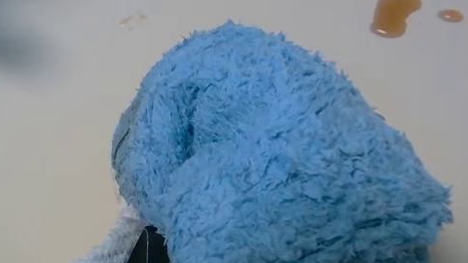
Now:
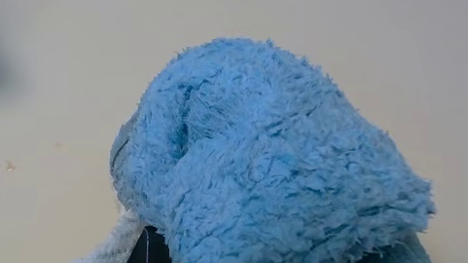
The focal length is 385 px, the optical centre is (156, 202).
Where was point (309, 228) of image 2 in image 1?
moved
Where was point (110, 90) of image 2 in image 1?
out of view
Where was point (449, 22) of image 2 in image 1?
out of view
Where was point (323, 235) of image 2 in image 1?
moved
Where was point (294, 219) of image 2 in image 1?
moved
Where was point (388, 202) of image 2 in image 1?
moved
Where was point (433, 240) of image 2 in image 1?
out of view
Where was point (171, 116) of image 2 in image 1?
moved
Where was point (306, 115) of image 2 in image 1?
moved
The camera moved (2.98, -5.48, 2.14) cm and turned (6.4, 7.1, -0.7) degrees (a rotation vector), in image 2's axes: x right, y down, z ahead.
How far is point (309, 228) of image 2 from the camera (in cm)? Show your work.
Same point in image 1: it moved, so can't triangulate
Depth ≈ 7.5 cm
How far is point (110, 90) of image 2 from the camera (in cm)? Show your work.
Same point in image 1: out of view, so can't triangulate
Depth ≈ 19.6 cm
